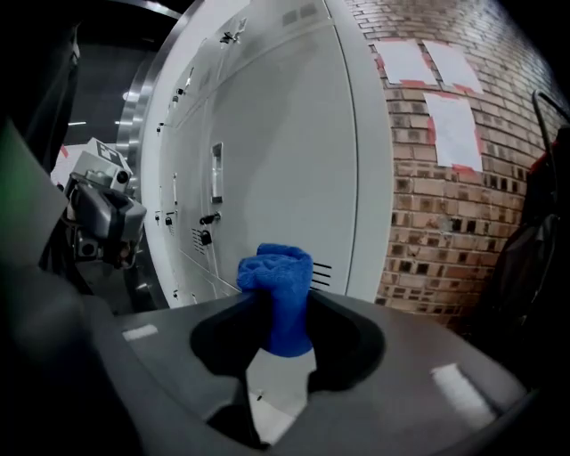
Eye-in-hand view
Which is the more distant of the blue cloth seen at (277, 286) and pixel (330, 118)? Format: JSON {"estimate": "pixel (330, 118)"}
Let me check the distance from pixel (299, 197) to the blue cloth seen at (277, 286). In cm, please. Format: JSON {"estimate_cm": 9.0}
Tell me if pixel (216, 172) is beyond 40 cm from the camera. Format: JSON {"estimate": false}
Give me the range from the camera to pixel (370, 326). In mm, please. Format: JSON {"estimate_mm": 46}
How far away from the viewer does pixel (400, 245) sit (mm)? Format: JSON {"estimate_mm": 101}
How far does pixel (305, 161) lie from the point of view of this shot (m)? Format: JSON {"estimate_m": 0.127}
